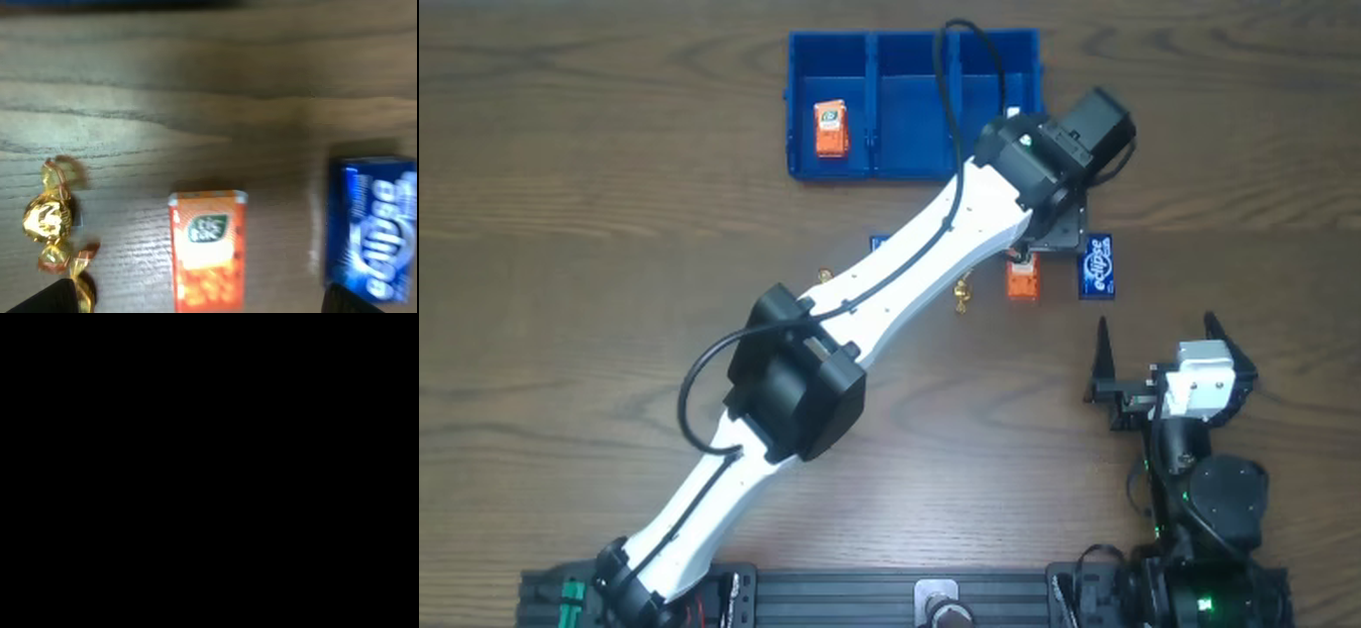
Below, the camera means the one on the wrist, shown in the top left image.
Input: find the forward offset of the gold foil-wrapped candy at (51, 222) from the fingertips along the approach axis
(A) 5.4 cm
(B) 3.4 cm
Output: A
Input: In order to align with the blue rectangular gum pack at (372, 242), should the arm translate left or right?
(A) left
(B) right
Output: B
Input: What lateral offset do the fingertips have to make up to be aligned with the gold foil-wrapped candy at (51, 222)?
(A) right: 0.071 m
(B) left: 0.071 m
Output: B
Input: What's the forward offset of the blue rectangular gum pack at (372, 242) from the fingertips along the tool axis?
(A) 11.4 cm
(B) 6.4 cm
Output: B
